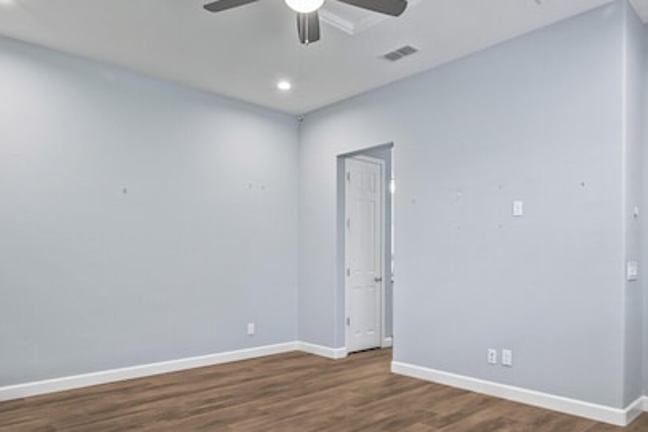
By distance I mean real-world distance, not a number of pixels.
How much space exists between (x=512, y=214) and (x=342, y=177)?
2.42 metres

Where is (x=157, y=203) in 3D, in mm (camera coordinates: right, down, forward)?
(-1743, -113, 5156)

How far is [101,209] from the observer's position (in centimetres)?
477

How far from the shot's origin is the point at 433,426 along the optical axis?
10.7ft

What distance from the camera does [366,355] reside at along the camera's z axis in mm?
5824

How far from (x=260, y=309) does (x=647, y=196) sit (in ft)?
13.8

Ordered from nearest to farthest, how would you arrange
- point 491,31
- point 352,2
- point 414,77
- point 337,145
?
1. point 352,2
2. point 491,31
3. point 414,77
4. point 337,145

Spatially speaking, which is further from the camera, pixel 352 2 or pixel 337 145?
pixel 337 145

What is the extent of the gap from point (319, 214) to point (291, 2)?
3339 millimetres

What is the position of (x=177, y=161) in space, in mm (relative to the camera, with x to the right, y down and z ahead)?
(-1584, -568, 5347)

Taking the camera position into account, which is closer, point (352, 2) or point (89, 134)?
point (352, 2)

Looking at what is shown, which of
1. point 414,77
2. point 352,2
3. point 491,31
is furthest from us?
point 414,77

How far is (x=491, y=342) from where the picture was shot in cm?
410

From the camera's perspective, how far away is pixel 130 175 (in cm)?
499

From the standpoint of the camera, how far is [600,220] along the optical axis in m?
3.53

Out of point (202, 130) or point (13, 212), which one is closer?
point (13, 212)

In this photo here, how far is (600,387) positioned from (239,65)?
4246 millimetres

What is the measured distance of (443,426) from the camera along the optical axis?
129 inches

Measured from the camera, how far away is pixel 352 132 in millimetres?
5737

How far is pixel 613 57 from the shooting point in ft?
11.7

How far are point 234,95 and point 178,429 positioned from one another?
12.5 ft

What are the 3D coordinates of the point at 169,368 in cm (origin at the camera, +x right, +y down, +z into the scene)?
(-165, 164, 503)

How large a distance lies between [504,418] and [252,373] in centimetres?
263
